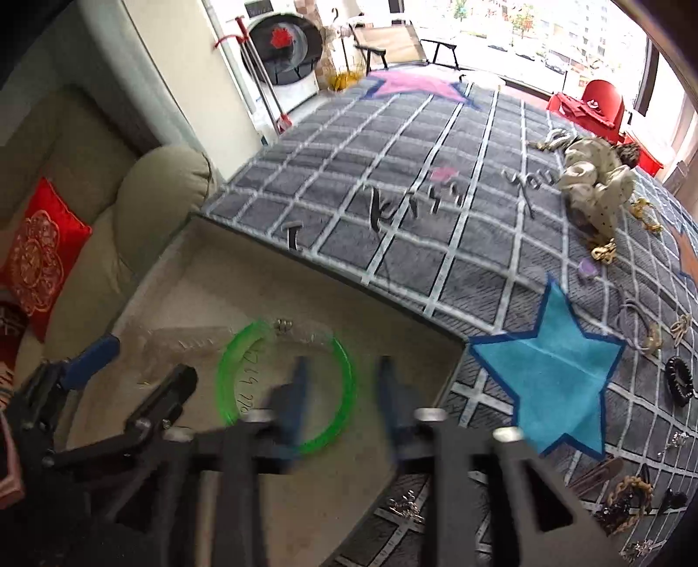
The camera is separated from the blue felt star at [554, 384] by 11.2 cm.
The spot at [508, 294] is at a depth of 14.1 cm.
Seen from the camera, the spot at [225, 266] lies at a depth of 17.7 cm.
